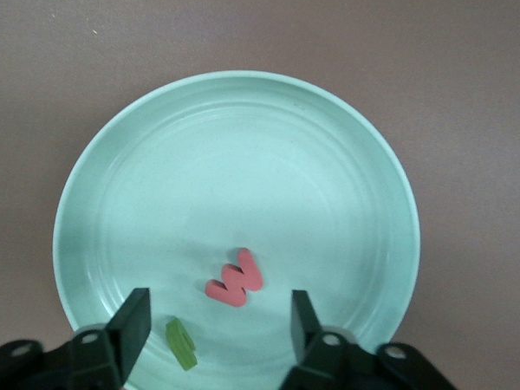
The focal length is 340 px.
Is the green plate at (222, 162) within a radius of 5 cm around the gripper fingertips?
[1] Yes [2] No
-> 2
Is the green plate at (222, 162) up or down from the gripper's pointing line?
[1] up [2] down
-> 1
